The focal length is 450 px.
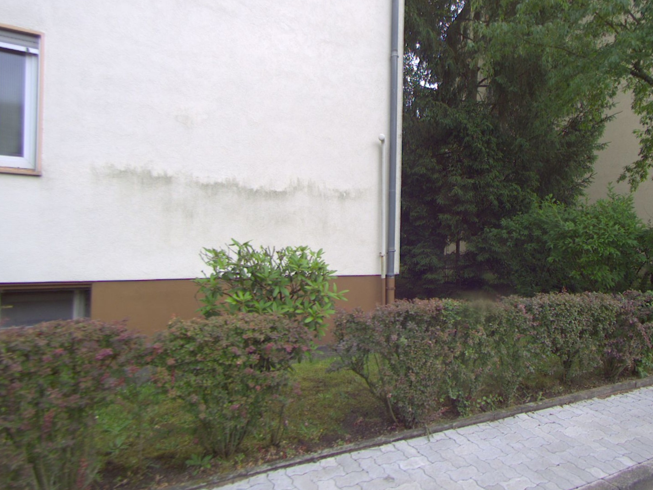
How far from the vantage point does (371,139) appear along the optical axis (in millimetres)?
6481

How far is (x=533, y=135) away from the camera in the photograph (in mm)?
10176

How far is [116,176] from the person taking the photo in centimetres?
508

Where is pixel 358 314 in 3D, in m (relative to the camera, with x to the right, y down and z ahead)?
(0.46, 0.95, 6.39)

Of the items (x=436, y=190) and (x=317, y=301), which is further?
(x=436, y=190)

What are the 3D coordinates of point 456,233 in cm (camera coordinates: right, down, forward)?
(296, -25, 1011)

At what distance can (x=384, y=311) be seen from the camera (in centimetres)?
648

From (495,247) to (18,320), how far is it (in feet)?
26.6

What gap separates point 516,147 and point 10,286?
31.2ft

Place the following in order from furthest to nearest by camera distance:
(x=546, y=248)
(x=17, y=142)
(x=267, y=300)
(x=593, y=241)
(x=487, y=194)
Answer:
(x=487, y=194) → (x=546, y=248) → (x=593, y=241) → (x=17, y=142) → (x=267, y=300)

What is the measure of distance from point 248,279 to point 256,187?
229 centimetres

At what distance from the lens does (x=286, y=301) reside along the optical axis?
3685mm

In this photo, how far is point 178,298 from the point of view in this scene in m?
5.40

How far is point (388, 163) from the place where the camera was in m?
6.46

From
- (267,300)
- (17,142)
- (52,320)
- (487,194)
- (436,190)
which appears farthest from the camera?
(436,190)

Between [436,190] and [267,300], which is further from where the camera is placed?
[436,190]

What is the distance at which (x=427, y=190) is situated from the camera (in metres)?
11.2

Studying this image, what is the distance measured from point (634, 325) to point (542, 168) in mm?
7337

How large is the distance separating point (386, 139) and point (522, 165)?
5386mm

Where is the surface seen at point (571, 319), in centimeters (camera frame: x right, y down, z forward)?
(227, 66, 402)

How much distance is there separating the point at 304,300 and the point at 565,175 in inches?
373

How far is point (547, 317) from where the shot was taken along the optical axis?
391cm

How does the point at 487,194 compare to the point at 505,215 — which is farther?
the point at 487,194
